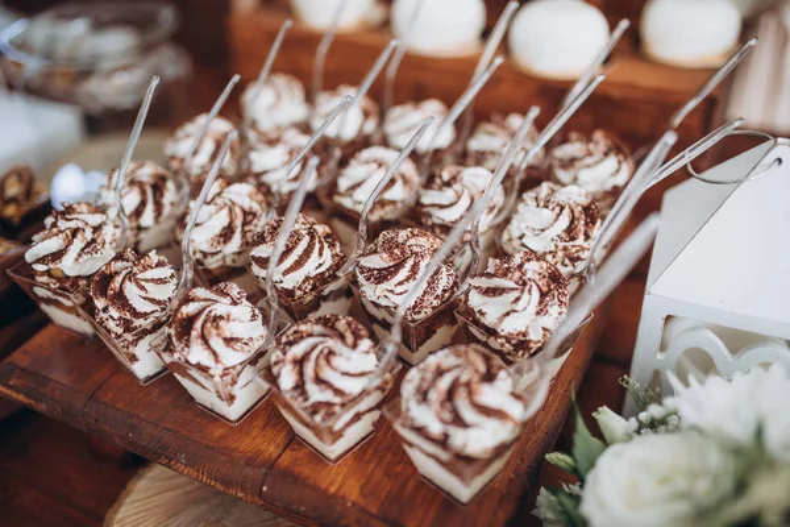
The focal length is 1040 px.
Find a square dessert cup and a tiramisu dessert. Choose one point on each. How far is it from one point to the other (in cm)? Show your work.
Square dessert cup: pixel (345, 419), depth: about 43.3 cm
Tiramisu dessert: pixel (458, 419), depth: about 41.1 cm
Offset in the image plane: about 4.6 cm
Depth offset = 43.3 - 41.1 = 2.2 cm
Total distance = sqrt(offset in the image plane^2 + depth offset^2) = sqrt(4.6^2 + 2.2^2) = 5.1 cm
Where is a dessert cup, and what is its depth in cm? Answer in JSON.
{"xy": [342, 377], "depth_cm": 43.3}
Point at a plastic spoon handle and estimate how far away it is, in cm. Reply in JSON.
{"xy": [285, 240], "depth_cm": 44.8}
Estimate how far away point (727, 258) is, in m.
0.458
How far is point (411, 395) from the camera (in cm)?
42.2
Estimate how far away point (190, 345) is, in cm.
45.2
